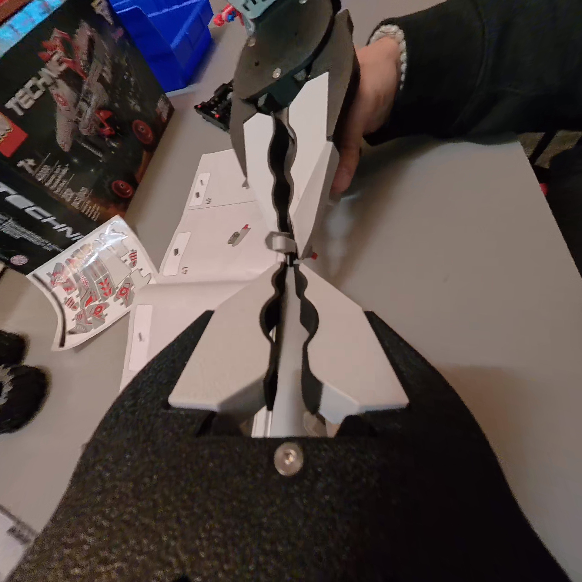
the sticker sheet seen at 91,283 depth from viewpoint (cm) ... 26.4
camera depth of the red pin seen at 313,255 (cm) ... 16.3
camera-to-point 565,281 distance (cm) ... 16.2
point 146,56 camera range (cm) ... 38.4
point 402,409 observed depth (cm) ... 6.4
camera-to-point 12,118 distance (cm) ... 20.5
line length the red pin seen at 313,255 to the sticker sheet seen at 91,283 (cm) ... 25.2
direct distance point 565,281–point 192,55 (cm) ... 59.6
